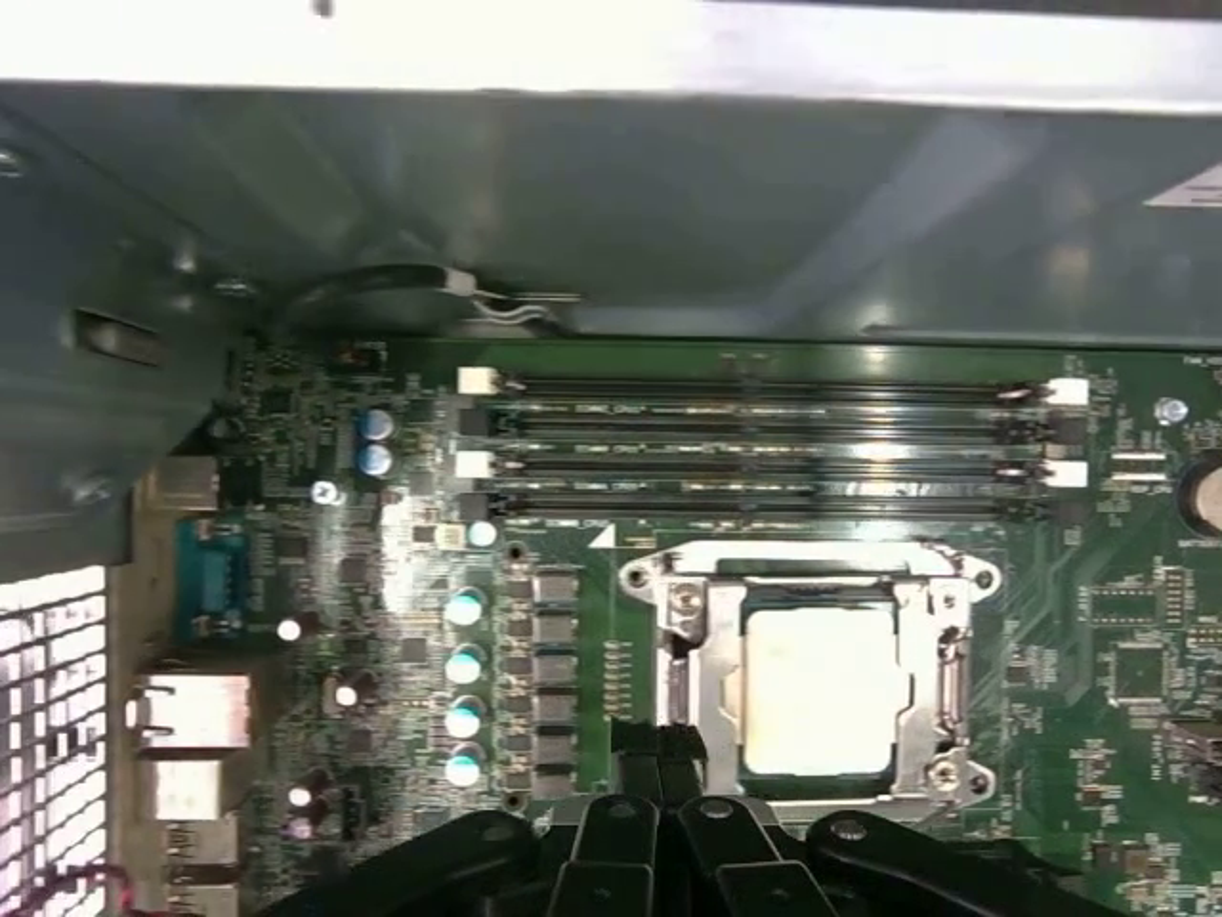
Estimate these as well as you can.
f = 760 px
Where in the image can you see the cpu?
(x=821, y=688)
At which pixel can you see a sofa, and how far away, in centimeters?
sofa not visible
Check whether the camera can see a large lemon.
no
